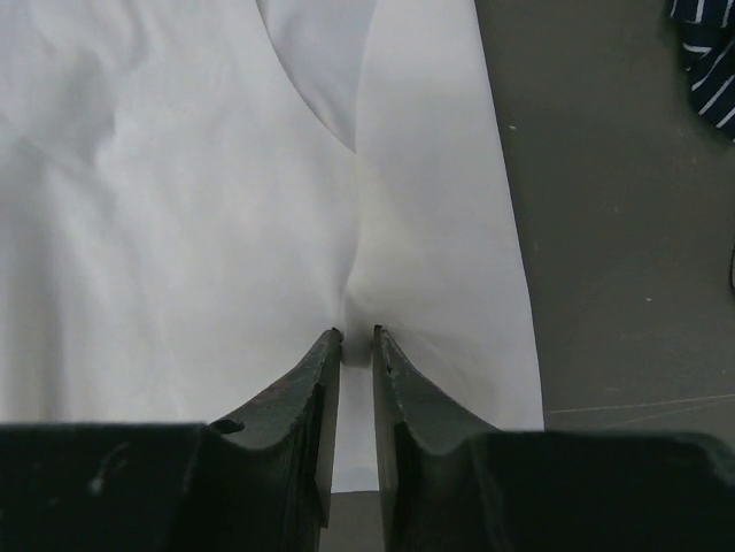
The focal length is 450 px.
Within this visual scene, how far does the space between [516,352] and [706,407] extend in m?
0.087

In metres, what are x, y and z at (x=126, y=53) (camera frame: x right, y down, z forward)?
(-0.064, -0.060, 0.118)

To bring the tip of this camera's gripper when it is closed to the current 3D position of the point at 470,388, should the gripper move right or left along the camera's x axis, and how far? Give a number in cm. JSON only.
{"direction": "right", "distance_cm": 4.1}

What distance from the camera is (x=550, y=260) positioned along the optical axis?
15.0 cm

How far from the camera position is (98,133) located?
12.4 cm

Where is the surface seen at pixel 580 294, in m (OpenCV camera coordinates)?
(0.074, 0.005, 0.155)

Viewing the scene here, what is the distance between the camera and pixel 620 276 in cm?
15.4

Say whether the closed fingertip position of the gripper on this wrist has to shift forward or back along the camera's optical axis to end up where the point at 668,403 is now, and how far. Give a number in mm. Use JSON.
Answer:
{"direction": "forward", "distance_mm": 25}

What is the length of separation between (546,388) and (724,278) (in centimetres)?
7.3

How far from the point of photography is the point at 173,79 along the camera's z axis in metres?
0.122

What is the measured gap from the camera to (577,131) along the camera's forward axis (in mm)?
136

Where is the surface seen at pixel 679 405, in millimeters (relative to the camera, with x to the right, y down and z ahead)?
(123, 49, 175)

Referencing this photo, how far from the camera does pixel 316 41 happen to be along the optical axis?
12.2 centimetres

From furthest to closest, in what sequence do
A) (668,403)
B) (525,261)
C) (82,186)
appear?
(668,403), (525,261), (82,186)

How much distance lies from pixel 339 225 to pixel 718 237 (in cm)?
13.0

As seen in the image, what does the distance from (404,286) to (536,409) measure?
0.241 feet

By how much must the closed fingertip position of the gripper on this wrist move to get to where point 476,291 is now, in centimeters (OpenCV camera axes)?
(4.0, -1.6, 0.1)

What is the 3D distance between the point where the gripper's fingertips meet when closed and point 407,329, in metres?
0.018

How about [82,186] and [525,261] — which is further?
[525,261]

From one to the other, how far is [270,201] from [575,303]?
108 mm

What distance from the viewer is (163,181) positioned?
5.10 inches

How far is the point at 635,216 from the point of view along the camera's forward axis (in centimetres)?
14.7

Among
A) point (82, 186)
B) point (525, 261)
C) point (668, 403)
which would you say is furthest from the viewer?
point (668, 403)

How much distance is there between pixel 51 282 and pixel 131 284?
0.94 inches

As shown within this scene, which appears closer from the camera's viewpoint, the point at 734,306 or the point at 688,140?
the point at 688,140

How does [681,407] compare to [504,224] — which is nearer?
[504,224]

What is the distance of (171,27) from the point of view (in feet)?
0.385
